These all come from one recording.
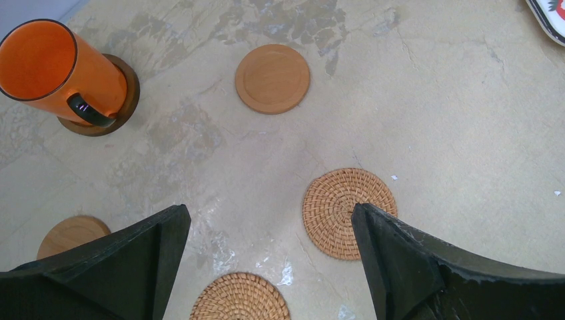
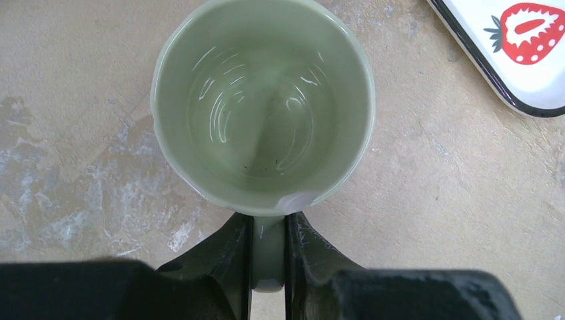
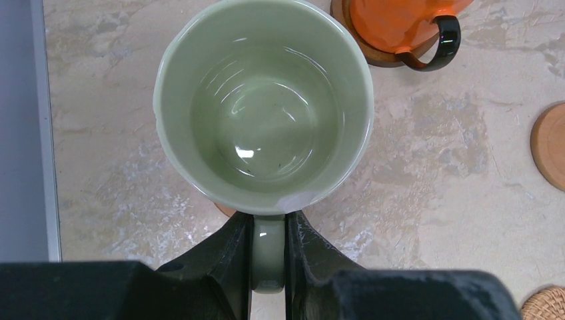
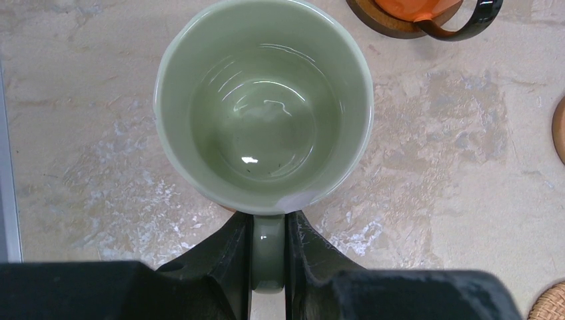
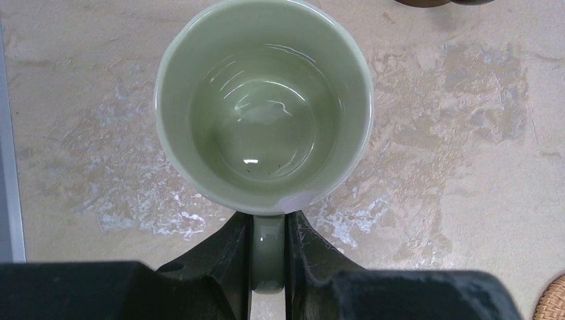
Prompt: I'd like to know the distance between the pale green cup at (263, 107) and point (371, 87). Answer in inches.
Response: Around 2.3 in, point to point.

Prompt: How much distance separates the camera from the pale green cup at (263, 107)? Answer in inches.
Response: 5.9 in, roughly.

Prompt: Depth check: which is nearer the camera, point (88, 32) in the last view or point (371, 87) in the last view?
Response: The nearer one is point (371, 87) in the last view.

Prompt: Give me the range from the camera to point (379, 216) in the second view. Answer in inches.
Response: 8.1 in or so.

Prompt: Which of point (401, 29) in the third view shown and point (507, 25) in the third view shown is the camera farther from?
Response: That's point (507, 25) in the third view shown.

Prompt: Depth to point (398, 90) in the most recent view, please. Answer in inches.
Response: Maybe 8.8 in.

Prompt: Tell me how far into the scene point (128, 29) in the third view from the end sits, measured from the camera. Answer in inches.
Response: I'd estimate 10.3 in.

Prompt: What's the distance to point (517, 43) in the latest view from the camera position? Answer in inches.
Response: It's 9.2 in away.

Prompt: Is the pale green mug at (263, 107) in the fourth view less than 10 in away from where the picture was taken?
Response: Yes.

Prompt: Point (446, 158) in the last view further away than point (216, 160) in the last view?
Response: Yes.

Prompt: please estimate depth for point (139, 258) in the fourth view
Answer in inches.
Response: 8.1 in from the camera.

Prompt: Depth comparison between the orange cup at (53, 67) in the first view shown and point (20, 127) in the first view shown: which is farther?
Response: Probably point (20, 127) in the first view shown.

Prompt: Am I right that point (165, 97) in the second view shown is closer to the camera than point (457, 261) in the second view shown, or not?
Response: Yes.

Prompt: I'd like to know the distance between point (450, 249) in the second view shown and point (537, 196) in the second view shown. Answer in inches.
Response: approx 3.2 in

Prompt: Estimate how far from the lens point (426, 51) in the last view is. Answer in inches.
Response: Point (426, 51) in the last view sits about 8.9 in away.

